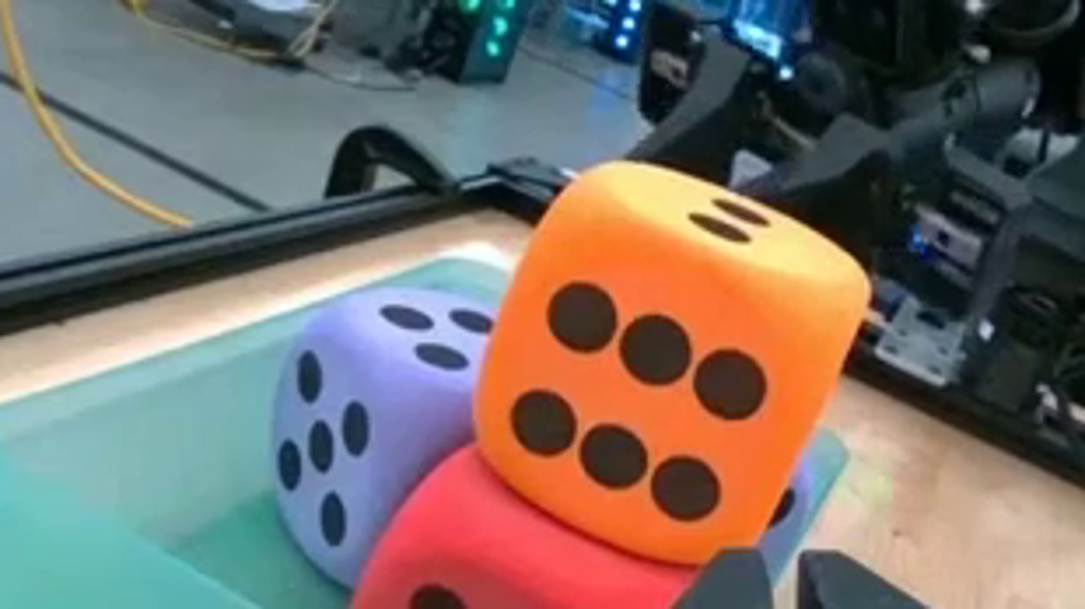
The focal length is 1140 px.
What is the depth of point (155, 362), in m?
0.319
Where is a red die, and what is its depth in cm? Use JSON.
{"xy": [509, 607], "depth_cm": 26.0}
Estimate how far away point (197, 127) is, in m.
3.226
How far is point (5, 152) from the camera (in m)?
2.614
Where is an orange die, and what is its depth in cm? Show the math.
Location: (680, 313)
Opposite edges: (505, 294), (809, 429)
Apparent size = sqrt((809 - 505)**2 + (429 - 294)**2) = 333 px
Physical size ~ 7.5 cm
Depth = focal length * physical size / apparent size = 1140 * 7.5 / 333 = 25.7 cm
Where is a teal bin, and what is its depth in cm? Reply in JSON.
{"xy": [159, 603], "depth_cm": 24.7}
